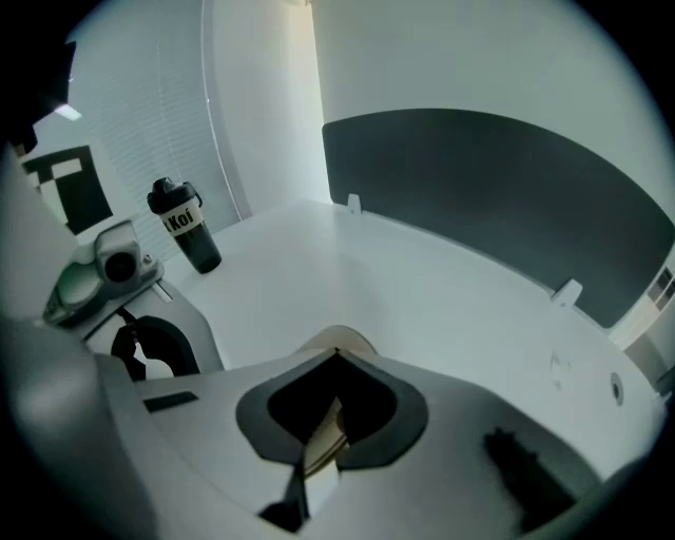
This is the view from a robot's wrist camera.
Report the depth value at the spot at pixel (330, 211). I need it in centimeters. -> 48.5 cm
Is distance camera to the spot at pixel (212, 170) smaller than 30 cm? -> Nope
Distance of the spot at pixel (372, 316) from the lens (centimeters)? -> 20.4 cm
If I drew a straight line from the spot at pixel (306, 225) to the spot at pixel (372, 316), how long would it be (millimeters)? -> 318 mm
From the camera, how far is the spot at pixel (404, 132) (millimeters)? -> 239 mm
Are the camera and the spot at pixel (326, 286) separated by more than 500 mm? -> Nope
